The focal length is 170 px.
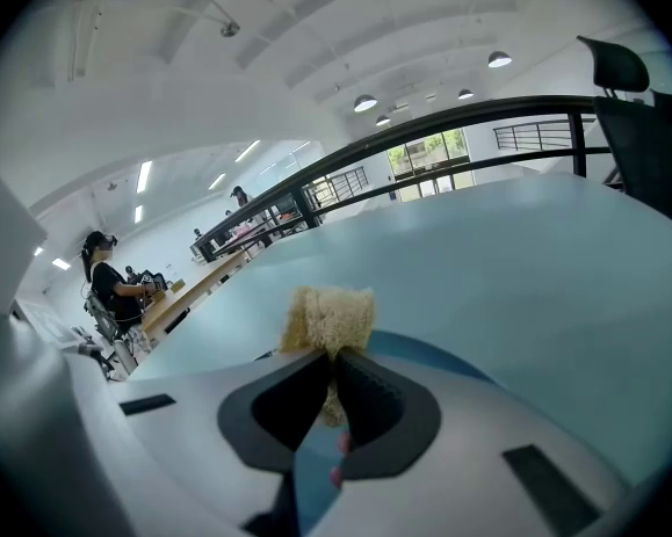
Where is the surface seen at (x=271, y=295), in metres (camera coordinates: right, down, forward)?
(-0.133, 0.055, 0.342)

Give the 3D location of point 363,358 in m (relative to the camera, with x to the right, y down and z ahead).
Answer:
(0.015, 0.048, 0.087)

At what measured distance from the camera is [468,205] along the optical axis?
1.082ft

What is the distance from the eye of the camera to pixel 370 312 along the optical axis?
0.106 metres

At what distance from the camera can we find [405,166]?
5.633 meters

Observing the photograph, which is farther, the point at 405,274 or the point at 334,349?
the point at 405,274

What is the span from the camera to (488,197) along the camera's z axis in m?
0.324

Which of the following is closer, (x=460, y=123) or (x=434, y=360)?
(x=434, y=360)

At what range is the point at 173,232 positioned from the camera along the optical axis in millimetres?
4112

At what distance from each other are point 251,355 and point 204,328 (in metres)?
0.211

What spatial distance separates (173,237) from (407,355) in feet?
21.523

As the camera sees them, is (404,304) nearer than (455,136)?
Yes

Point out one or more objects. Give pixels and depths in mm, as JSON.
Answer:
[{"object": "sponge", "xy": [327, 318], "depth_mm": 103}]

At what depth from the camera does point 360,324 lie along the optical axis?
10.3cm

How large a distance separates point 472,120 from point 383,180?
6.557 meters

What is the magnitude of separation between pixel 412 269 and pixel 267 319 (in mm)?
238

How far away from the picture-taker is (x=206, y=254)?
1607 mm

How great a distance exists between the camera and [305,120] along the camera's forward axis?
351.4cm
